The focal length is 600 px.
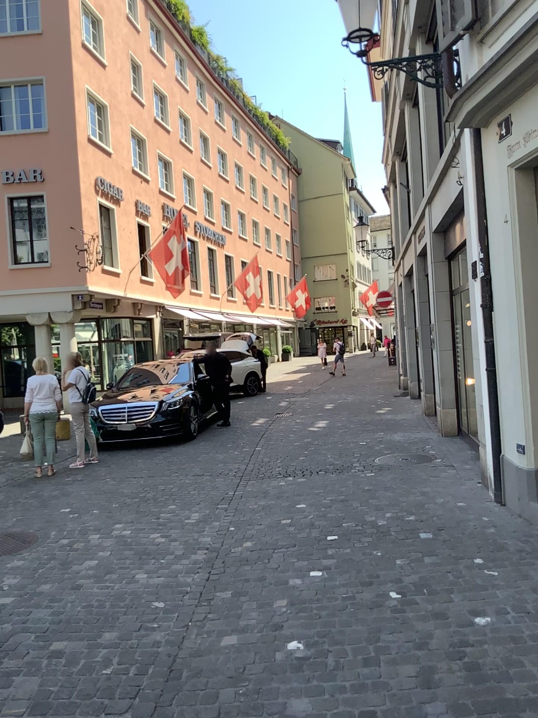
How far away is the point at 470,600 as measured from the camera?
3.37m

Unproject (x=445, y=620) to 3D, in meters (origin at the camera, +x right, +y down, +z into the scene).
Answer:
(0.93, 1.40, 3.17)

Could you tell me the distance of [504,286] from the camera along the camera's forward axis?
4.68 meters

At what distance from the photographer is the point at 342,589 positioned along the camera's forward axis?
12.1 feet

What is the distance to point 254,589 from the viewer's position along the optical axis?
12.5 feet

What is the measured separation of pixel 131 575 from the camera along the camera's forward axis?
13.7ft

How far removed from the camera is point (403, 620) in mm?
3213

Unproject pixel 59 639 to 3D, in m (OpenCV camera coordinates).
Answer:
(-1.17, 1.56, 3.30)

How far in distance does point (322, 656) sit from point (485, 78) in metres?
4.08

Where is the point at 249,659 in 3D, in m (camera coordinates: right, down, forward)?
(-0.10, 1.51, 2.98)

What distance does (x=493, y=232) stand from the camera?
16.0ft

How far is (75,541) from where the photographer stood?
4938mm

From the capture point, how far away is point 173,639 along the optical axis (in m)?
3.24

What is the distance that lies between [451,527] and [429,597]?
1283mm
